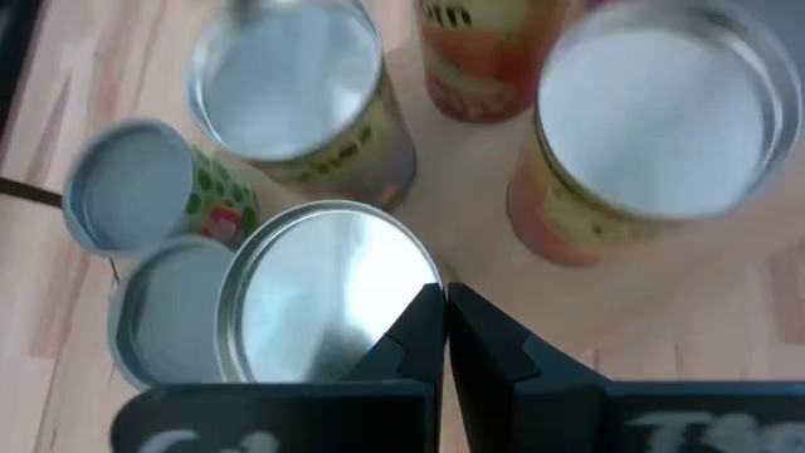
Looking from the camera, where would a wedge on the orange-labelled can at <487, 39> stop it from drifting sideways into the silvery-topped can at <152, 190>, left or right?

Left

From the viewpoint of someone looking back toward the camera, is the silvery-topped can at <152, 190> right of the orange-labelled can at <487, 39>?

Yes

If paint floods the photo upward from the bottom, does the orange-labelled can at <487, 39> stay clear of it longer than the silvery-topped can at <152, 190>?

Yes

